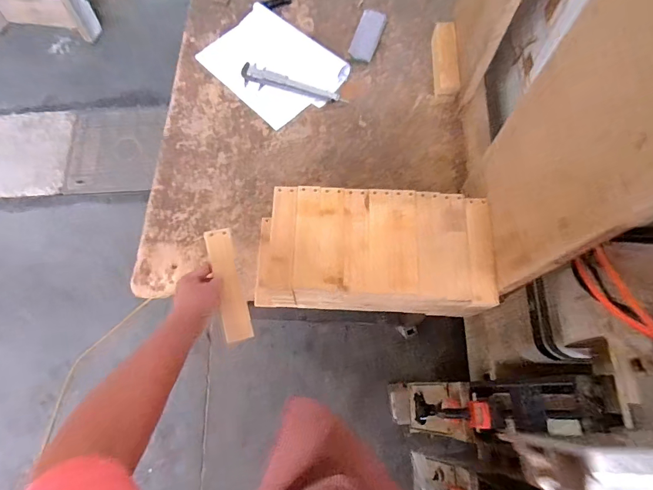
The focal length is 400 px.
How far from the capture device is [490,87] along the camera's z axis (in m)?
0.871

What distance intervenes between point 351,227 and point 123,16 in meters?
2.029

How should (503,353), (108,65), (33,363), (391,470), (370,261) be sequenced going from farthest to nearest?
(108,65) > (33,363) > (391,470) > (503,353) > (370,261)

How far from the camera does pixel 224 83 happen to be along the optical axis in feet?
3.173

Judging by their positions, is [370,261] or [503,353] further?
[503,353]

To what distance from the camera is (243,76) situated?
972 mm

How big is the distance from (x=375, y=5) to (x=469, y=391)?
0.978m

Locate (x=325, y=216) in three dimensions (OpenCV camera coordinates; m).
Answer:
(-0.002, -0.048, 0.682)

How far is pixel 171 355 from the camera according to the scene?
461mm

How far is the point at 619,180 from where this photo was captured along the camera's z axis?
0.372 meters

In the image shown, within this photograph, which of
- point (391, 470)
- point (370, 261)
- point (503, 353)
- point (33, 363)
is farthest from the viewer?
point (33, 363)

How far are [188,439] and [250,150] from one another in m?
1.027

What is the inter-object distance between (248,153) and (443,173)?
433 mm

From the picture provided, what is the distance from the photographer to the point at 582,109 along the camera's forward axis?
16.76 inches

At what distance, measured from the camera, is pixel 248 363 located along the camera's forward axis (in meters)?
1.376

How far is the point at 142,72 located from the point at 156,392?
2.166m

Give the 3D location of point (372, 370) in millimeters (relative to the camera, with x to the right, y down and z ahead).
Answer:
(152, 419, 1317)

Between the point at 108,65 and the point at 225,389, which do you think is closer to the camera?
the point at 225,389

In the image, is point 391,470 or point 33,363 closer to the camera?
point 391,470

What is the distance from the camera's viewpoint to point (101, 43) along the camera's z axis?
199.3cm

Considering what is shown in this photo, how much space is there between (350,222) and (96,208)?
1.496m

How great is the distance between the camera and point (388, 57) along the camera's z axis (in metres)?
0.965

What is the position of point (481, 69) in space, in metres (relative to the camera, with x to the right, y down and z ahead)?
(0.293, -0.331, 0.767)
